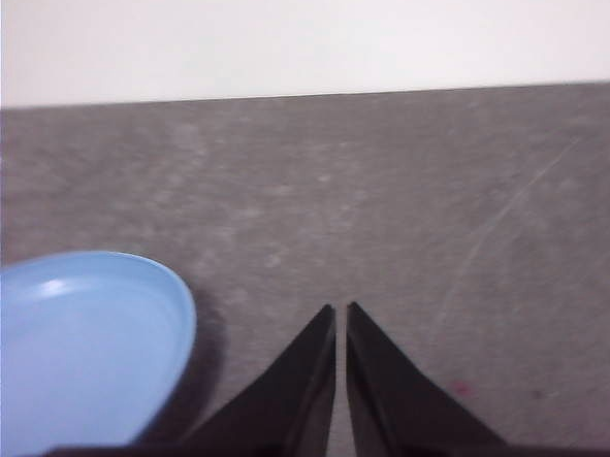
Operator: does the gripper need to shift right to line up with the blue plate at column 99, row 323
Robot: Nope
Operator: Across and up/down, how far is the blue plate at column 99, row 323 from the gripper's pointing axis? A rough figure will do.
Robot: 16 cm left, 11 cm down
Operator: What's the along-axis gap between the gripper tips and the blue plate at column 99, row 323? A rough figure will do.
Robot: 16 cm
